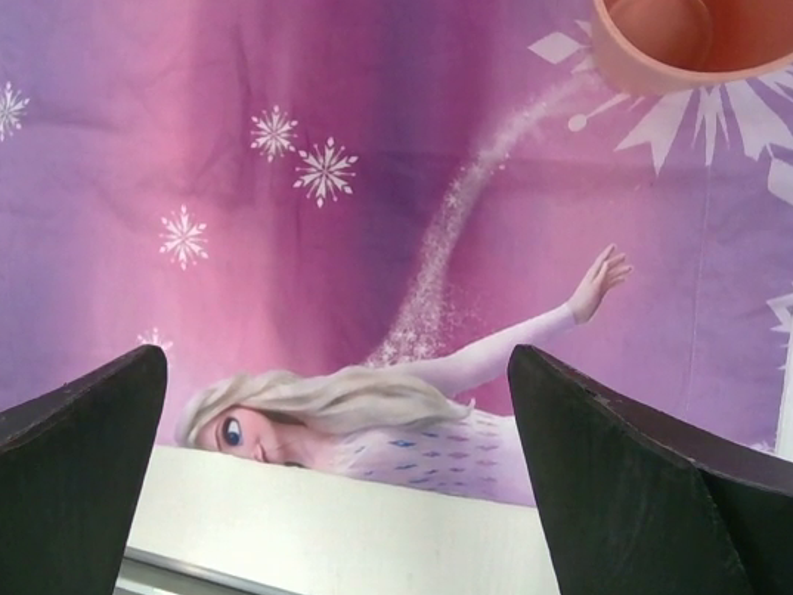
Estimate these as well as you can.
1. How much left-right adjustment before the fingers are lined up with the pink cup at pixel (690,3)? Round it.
Right by 18 cm
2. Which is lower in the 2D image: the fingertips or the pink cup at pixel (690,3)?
The fingertips
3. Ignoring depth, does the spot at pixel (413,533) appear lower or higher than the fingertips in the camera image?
Lower
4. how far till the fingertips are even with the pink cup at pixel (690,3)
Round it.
22 cm
